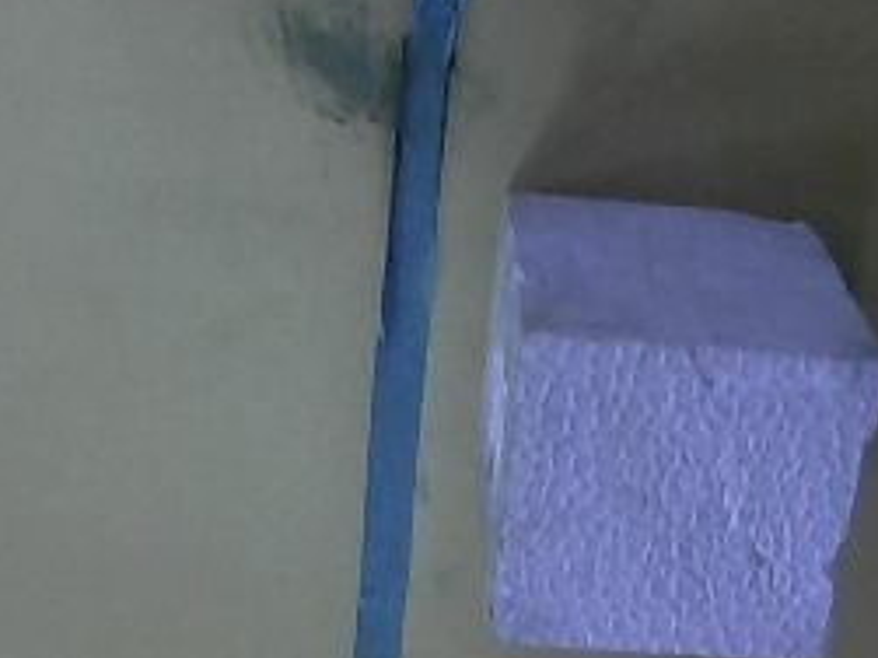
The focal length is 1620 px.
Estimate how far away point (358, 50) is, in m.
0.294
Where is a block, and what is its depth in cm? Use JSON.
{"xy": [690, 376], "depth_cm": 25.1}
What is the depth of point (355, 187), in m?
0.305
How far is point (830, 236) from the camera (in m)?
0.309
